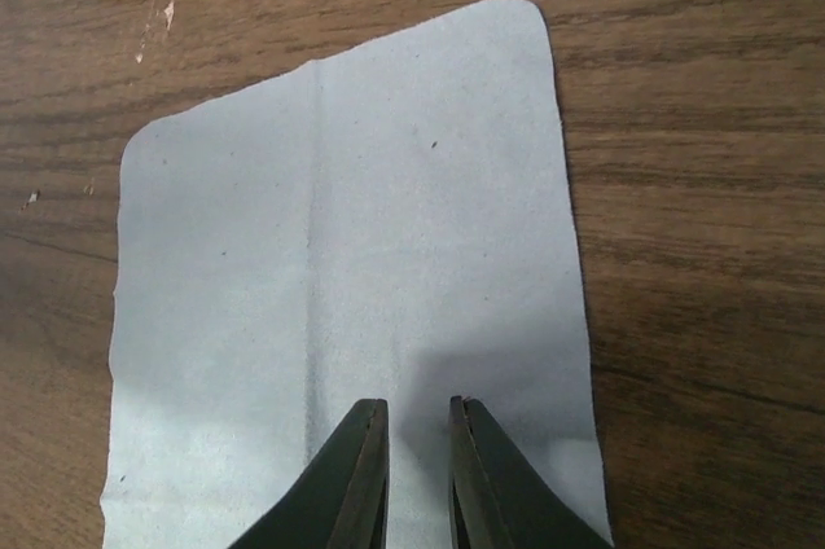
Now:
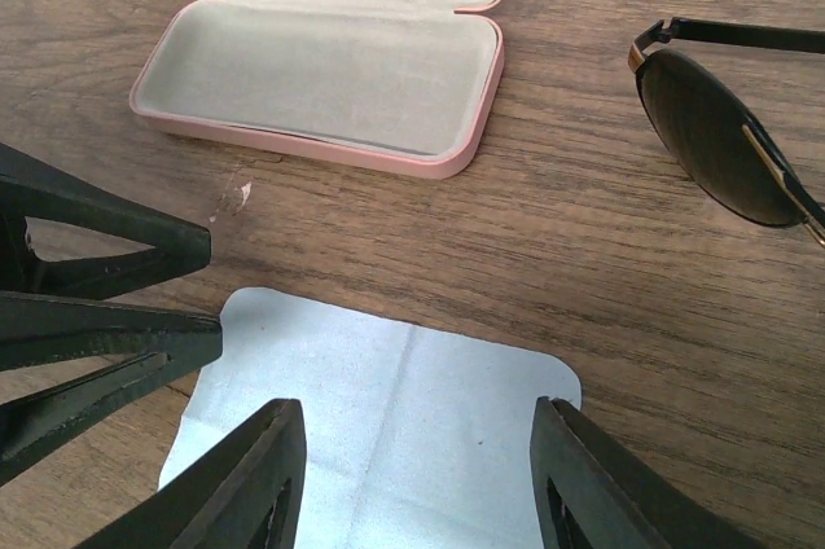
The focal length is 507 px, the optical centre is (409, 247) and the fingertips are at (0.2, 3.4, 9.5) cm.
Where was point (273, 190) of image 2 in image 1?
[198, 0]
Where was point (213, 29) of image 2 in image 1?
out of view
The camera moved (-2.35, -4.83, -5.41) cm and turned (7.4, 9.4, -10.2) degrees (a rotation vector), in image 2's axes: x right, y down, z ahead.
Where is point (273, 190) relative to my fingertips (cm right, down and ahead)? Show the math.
Match in image 1: (198, 0)
Lens distortion: small
Without the rotation = (198, 0) rotated by (-7.4, -9.4, 10.2) degrees = (153, 21)
Disparity in y = 21 - 190 = -169 px
Pixels from centre = 21 - 247 = -226 px
Depth = (focal length * move down - pixels from centre * move ahead) / disparity = (507 * (-4.83) - (-226) * (-5.41)) / (-169) = (-2448.81 - 1222.66) / (-169) = -3671.47 / (-169) = 21.7 cm
Right of the camera = (x - centre x) * depth / focal length = (273 - 409) * 21.7 / 507 = -5.8 cm
Down from the camera = (y - centre y) * depth / focal length = (190 - 247) * 21.7 / 507 = -2.4 cm
From the fingertips = (right, down, depth) - fingertips = (-5.8, -2.4, 21.7) - (0.2, 3.4, 9.5) = (-6.0, -5.8, 12.2) cm
Would closing now pinch that exact spot? no
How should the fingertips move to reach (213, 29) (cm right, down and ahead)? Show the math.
Match in image 1: out of view, so can't triangulate
Estimated depth: about 24.6 cm
Right of the camera: about -9.6 cm
Down from the camera: about -10.7 cm
From the fingertips = (right, down, depth) - fingertips = (-9.6, -10.7, 24.6) - (0.2, 3.4, 9.5) = (-9.8, -14.1, 15.1) cm
Would closing now pinch that exact spot? no
